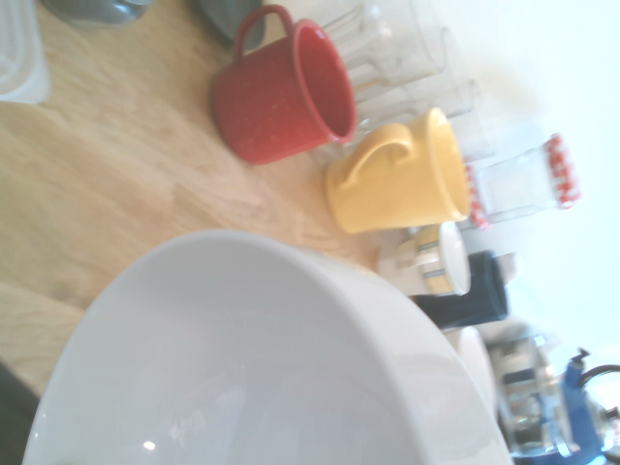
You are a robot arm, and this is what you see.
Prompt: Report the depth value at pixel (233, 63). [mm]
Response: about 423 mm

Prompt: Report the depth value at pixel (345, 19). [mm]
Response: about 550 mm

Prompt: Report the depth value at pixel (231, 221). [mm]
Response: about 418 mm

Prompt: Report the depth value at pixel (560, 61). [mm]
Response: about 651 mm

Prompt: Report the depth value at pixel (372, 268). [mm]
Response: about 613 mm

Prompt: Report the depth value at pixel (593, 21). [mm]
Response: about 611 mm

